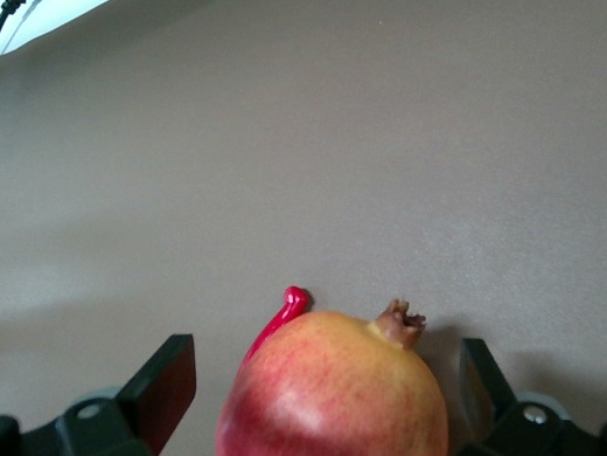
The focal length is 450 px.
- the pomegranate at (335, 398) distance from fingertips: 30 mm
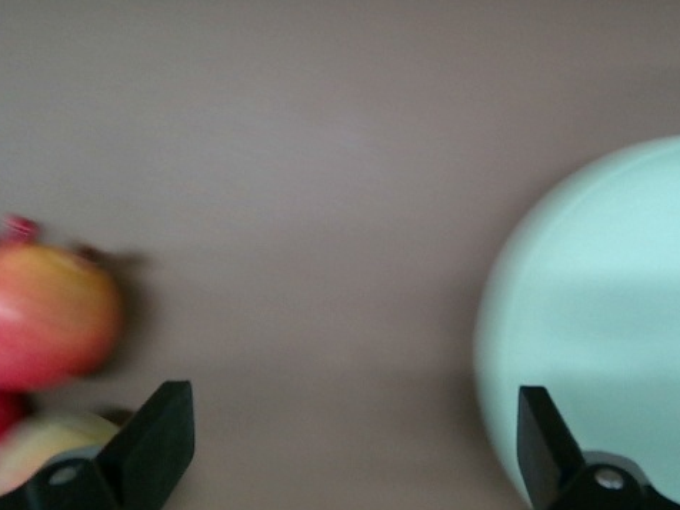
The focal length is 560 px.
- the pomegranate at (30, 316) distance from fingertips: 226 mm
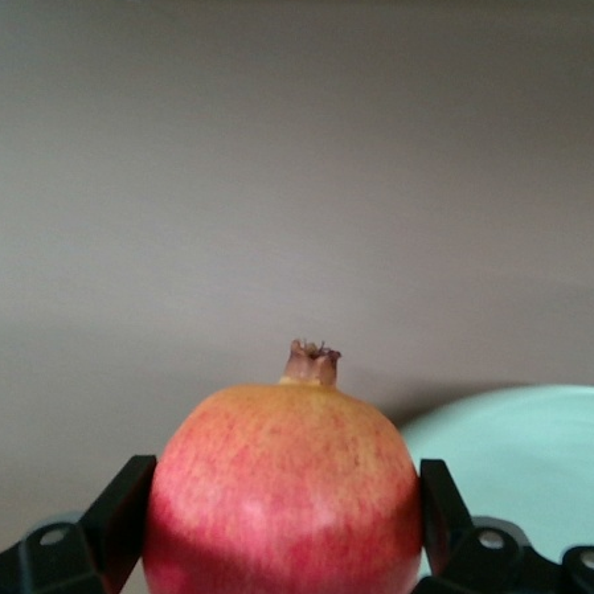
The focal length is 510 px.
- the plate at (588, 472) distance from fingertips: 137 mm
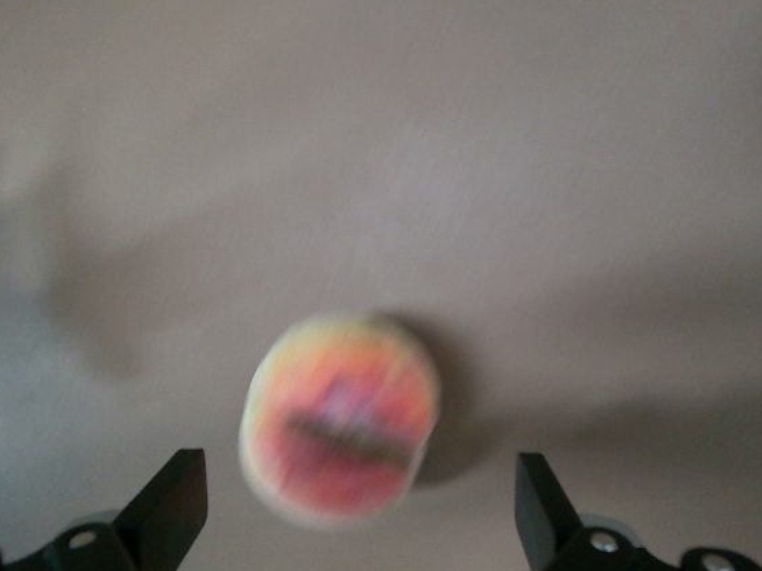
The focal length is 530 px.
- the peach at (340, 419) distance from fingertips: 47 mm
